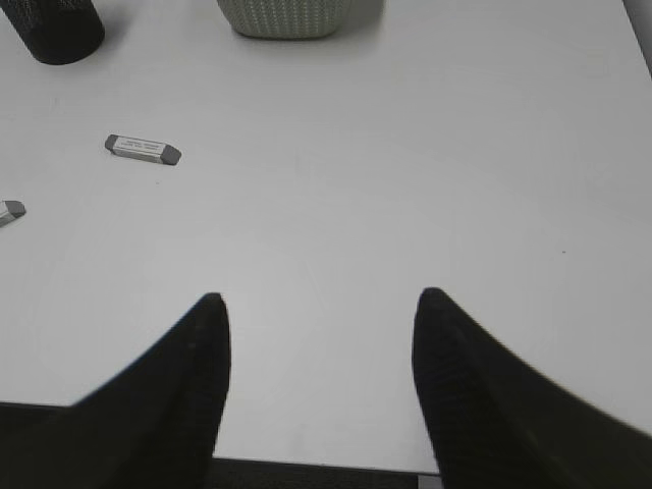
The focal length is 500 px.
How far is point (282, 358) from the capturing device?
0.352 m

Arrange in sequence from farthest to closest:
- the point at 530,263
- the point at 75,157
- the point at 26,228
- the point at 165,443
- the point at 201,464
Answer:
the point at 75,157
the point at 26,228
the point at 530,263
the point at 201,464
the point at 165,443

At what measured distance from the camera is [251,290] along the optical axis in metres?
0.378

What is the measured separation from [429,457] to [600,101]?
348 mm

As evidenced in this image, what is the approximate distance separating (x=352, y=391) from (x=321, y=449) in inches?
1.62

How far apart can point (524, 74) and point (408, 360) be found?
301mm

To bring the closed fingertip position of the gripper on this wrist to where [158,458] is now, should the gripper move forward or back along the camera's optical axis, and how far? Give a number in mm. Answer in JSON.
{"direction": "back", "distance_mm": 49}

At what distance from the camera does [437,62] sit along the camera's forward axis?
1.615ft

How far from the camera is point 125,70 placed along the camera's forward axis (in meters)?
0.506

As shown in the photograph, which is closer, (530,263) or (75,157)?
(530,263)

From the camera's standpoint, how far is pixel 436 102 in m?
0.467

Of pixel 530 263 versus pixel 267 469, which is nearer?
pixel 267 469

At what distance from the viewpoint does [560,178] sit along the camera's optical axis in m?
0.418

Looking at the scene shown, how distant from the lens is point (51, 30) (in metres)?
0.484

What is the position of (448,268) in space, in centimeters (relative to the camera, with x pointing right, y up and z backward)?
(9.2, -3.2, -38.1)

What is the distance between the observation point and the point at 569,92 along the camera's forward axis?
1.528 feet

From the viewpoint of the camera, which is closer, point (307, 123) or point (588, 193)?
point (588, 193)

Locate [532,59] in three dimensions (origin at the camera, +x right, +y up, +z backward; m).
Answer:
(0.198, 0.161, -0.489)

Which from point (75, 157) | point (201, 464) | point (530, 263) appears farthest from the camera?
point (75, 157)

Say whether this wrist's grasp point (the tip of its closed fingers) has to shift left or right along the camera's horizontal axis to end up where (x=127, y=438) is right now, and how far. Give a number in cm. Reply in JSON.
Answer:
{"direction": "left", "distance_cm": 2.5}

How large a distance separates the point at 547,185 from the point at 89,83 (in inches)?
17.31

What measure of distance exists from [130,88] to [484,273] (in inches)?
14.68

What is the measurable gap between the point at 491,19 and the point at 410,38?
88 mm

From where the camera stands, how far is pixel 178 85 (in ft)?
1.617

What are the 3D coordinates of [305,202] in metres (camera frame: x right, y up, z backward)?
(-0.019, 0.020, -0.417)

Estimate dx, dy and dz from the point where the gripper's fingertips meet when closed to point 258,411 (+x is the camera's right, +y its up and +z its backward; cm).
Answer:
(-4.5, -9.8, -21.4)

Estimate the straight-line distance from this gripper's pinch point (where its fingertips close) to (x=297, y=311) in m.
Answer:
0.251
